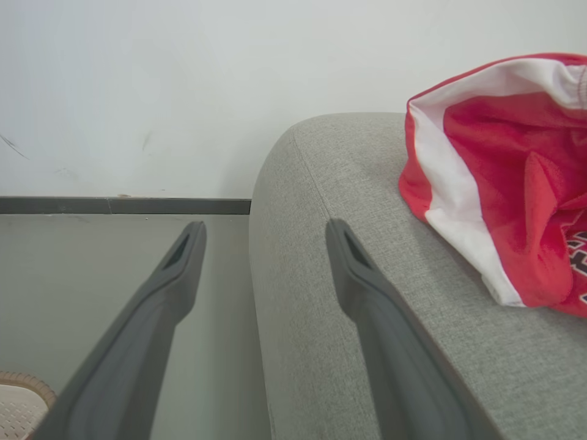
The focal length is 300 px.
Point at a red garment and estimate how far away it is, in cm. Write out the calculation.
Pixel: (520, 181)
Endpoints: (520, 57), (520, 305)
Apparent size = 305 - 57 = 248 px
Real size ≈ 14.0 cm
Distance = focal length * real size / apparent size = 300 * 14.0 / 248 = 16.9 cm
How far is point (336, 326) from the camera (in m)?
0.21
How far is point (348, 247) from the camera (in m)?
0.10
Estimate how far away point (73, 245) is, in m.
0.67
